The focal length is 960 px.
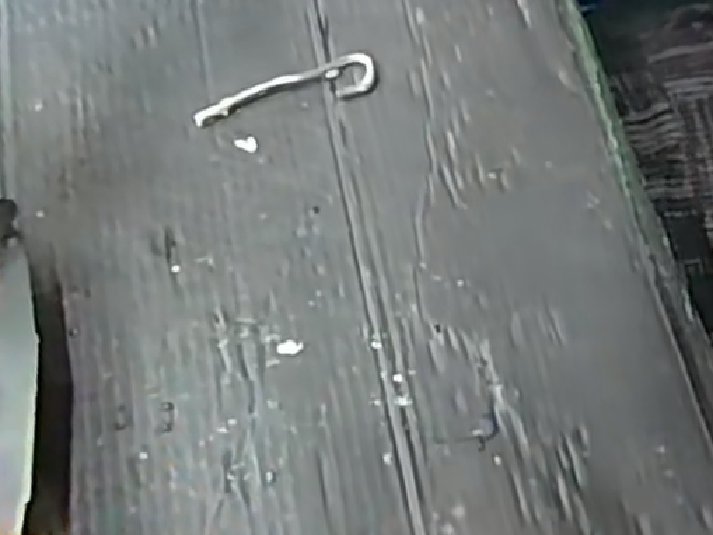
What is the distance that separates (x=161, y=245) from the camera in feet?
0.75

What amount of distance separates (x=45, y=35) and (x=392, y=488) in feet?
0.48

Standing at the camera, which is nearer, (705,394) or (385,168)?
(705,394)

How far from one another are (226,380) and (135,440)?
23mm

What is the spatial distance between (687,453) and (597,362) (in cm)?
2.7

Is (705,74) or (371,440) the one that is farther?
(705,74)

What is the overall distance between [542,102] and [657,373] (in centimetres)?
7.8

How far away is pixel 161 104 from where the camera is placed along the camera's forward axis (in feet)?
0.81

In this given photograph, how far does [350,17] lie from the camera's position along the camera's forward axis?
10.16 inches

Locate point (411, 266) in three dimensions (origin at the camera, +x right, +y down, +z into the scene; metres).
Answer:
(0.013, 0.000, 0.226)

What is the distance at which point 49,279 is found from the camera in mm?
224

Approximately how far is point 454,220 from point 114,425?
9.1cm

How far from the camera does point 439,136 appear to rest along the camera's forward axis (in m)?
0.24

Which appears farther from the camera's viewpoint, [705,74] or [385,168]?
[705,74]

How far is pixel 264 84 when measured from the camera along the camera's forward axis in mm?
246

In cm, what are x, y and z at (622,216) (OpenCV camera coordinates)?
(6.5, -1.3, 23.4)

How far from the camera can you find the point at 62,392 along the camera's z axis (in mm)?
211

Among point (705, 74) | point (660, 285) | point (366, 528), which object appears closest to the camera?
point (366, 528)

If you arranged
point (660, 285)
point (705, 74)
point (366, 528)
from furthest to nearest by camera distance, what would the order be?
point (705, 74), point (660, 285), point (366, 528)

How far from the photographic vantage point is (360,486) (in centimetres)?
20.2

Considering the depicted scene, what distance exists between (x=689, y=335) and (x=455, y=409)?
0.06 meters

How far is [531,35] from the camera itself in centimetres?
25.7

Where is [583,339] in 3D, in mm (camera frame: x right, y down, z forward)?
(51, 16, 217)
